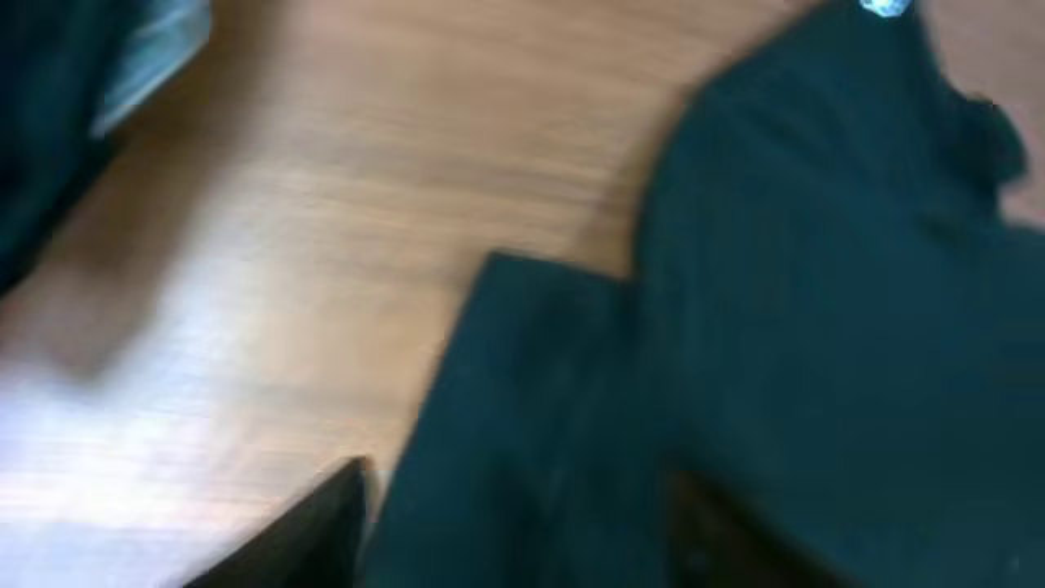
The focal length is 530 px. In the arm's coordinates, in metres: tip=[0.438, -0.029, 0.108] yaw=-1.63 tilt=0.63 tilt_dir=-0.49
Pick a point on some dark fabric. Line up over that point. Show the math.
Dark fabric: at (62, 35)
Going straight down, the gripper lands at: (431, 412)
Gap right in the image ≈ -0.106 m
Gap up in the image ≈ 0.104 m
Image right, in the arm's axes = (cos(yaw), sin(yaw)) = (cos(-1.63), sin(-1.63)) = (-0.059, -0.998)
Image up, in the arm's axes = (-sin(yaw), cos(yaw)) = (0.998, -0.059)
Move = gap right · image right + gap up · image up = -0.106 · (-0.059, -0.998) + 0.104 · (0.998, -0.059) = (0.110, 0.100) m
New position = tip + move = (0.438, -0.029) + (0.110, 0.100) = (0.548, 0.071) m
Length of the move = √(0.110² + 0.100²) = 0.149 m
Lined up before the move (within 0.02 m)? 0.149 ≥ 0.02, so no
